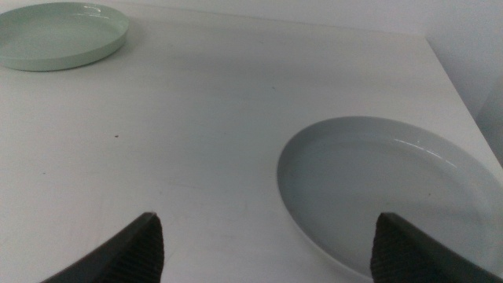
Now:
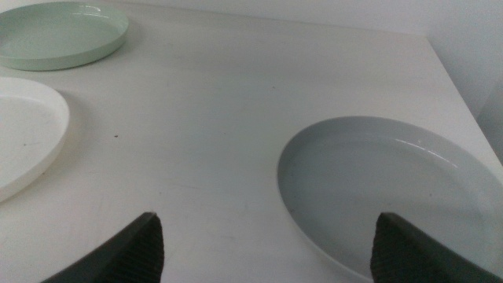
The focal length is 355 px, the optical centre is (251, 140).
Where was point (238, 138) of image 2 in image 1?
[238, 138]
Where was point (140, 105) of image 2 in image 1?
[140, 105]
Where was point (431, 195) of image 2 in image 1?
[429, 195]
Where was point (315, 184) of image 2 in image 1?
[314, 184]
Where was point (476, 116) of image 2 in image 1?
[475, 117]
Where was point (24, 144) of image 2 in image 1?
[25, 144]
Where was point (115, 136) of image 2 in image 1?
[116, 136]
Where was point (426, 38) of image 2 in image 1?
[425, 38]
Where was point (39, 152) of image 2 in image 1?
[40, 152]
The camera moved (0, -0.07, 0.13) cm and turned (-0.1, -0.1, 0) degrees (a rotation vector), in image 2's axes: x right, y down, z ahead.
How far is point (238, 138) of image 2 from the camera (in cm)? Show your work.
Same point in image 1: (238, 138)
Lens distortion: small
Without the rotation = (238, 138) rotated by (0.1, 0.1, 0) degrees = (239, 137)
Parallax in x = 239 - 238 = 1 px, too small to triangulate
Estimated depth: about 34.9 cm
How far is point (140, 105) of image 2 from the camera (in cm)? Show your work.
Same point in image 1: (140, 105)
Lens distortion: small
Without the rotation = (140, 105) rotated by (0.1, 0.1, 0) degrees = (141, 104)
Parallax in x = 141 - 140 = 1 px, too small to triangulate
Estimated depth: about 38.1 cm
